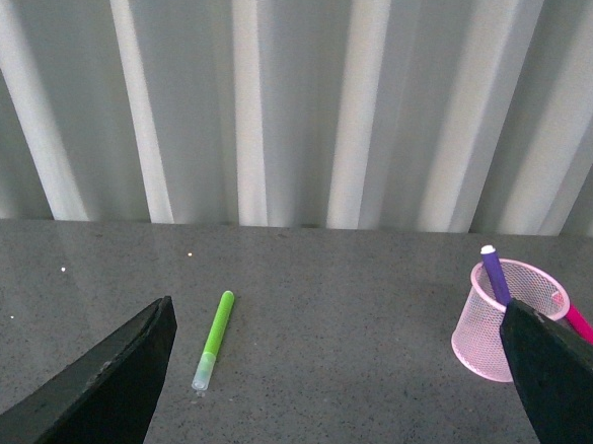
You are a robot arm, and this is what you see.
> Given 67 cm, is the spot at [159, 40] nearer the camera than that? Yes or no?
yes
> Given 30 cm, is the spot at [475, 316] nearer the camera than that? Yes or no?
no
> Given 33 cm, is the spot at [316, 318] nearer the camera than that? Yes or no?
no
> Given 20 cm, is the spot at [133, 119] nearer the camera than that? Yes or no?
no
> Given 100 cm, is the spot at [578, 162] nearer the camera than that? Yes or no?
yes
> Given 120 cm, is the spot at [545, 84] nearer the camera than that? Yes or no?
yes
